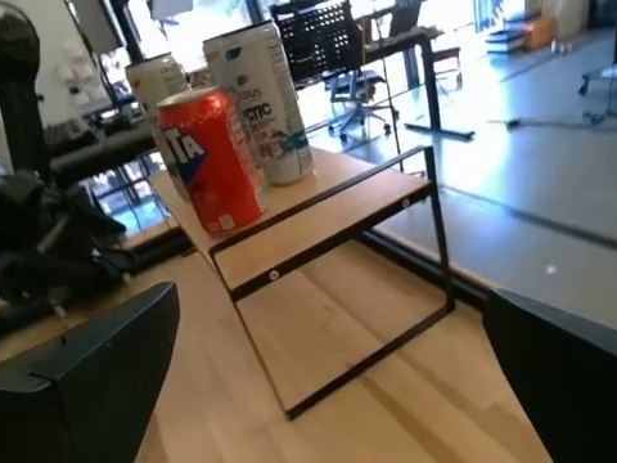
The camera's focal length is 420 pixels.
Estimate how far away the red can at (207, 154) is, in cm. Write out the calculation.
True span ≈ 12.1 cm
Opposite edges: (182, 93), (239, 228)
Span in pixels = √((239 − 182)² + (228 − 93)²) = 147 px
Depth = focal length × true span / span in pixels = 420 × 12.1 / 147 = 34.6 cm
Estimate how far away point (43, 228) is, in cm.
53.6
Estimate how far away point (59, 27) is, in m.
2.644
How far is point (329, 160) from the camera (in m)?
0.479
